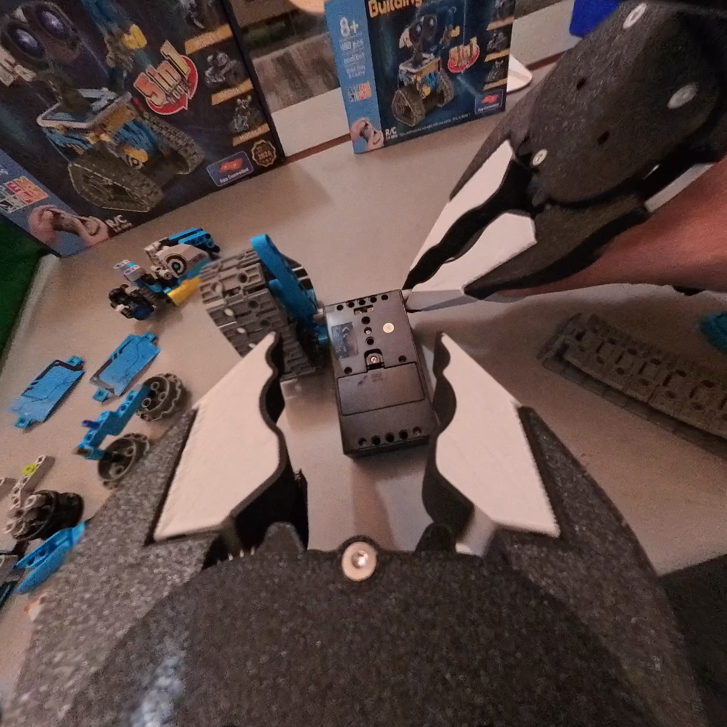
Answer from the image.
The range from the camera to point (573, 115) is 5 in.
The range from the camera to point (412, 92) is 13 in.
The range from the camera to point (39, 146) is 12 in.
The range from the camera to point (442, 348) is 5 in.
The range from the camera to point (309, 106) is 19 in.
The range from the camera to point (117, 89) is 12 in.
